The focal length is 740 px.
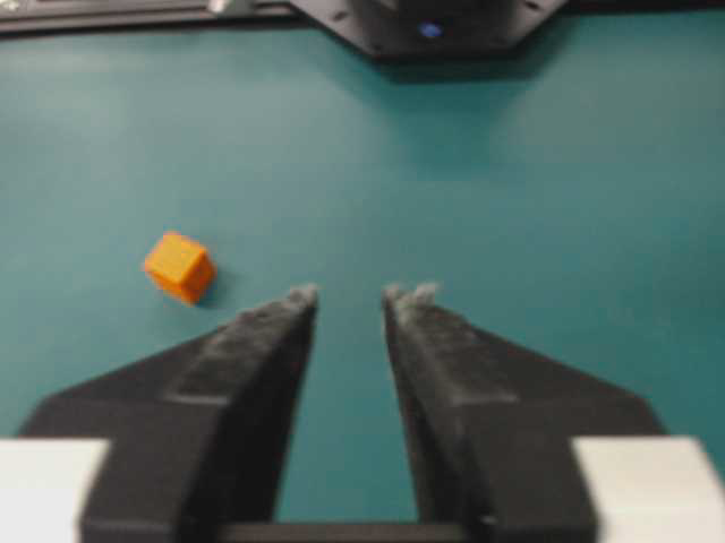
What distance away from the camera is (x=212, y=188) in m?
0.452

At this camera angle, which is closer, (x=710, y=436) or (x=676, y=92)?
(x=710, y=436)

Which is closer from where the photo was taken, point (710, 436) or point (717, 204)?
point (710, 436)

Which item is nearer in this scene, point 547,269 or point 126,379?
point 126,379

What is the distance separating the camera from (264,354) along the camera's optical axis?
119 mm

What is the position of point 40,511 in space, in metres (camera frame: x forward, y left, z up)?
(0.078, 0.034, -0.024)

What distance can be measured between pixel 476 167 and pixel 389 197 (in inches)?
2.25

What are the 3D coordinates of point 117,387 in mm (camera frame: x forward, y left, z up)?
(99, 32, -14)

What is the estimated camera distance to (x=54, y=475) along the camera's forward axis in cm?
7.9

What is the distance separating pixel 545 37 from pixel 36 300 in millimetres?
363

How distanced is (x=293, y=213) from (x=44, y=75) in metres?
0.209

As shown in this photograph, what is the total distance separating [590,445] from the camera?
8.0 centimetres

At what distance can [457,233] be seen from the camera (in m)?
0.430

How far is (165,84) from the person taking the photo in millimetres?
491

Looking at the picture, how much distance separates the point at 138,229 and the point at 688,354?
315 mm

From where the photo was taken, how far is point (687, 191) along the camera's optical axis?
1.422 ft

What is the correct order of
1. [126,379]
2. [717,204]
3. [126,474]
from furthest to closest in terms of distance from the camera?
[717,204], [126,379], [126,474]

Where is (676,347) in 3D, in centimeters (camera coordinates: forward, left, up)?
(38.5, -16.7, -3.5)

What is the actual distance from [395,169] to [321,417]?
0.165 meters

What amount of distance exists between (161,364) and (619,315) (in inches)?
13.16

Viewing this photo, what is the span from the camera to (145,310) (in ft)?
1.347

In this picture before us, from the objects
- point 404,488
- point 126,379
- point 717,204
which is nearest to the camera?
point 126,379

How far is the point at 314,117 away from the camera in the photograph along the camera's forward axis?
1.556ft
